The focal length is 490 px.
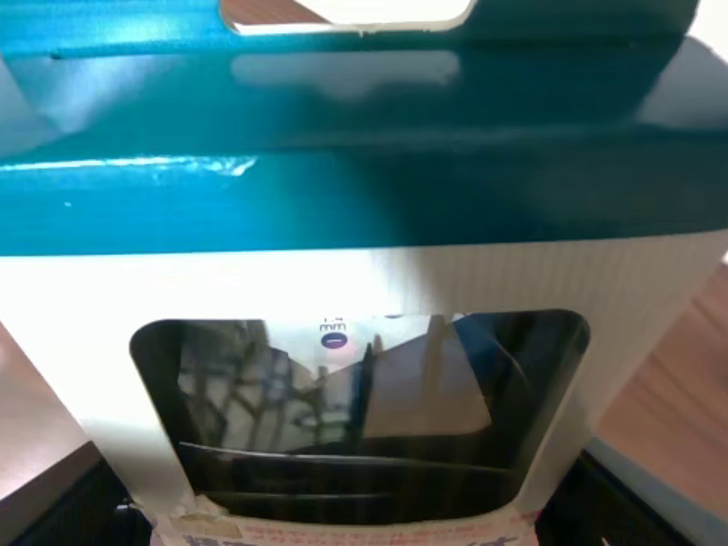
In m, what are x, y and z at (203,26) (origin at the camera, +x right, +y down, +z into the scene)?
(-0.016, -0.024, 0.047)

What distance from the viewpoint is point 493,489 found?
7.9 cm

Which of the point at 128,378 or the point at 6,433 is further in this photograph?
the point at 6,433

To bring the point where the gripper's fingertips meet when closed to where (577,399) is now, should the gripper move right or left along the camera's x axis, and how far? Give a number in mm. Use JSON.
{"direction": "right", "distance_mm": 33}

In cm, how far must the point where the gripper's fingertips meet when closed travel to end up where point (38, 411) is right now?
30.6

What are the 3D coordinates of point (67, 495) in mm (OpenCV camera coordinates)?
(-38, 29, 61)

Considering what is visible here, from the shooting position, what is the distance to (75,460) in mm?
69

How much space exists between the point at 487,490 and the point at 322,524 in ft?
0.09

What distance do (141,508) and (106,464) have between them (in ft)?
0.05

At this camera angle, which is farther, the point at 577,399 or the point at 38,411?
the point at 38,411

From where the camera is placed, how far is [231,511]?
0.08 m

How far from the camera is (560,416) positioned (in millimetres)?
67

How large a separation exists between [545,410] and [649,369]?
0.43 metres

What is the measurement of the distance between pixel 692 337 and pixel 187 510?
19.04 inches

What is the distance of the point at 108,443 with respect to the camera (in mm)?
65

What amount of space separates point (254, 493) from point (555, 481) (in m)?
0.05

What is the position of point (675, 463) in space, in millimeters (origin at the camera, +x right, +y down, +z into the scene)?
(258, 158, 422)

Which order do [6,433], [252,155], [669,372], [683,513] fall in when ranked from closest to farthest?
[252,155] < [683,513] < [6,433] < [669,372]

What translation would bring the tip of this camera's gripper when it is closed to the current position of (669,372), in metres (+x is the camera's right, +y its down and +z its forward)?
(0.266, 0.050, 0.339)

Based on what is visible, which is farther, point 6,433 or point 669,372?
point 669,372

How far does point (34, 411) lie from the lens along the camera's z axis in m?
0.31

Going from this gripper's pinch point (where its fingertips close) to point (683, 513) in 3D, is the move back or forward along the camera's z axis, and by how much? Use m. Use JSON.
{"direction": "back", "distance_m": 0.034}

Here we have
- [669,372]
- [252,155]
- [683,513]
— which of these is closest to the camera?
[252,155]

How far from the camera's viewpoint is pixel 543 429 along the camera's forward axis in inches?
2.76

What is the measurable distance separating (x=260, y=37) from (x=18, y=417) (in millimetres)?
358

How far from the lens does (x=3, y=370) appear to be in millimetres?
309

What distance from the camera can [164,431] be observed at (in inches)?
2.53
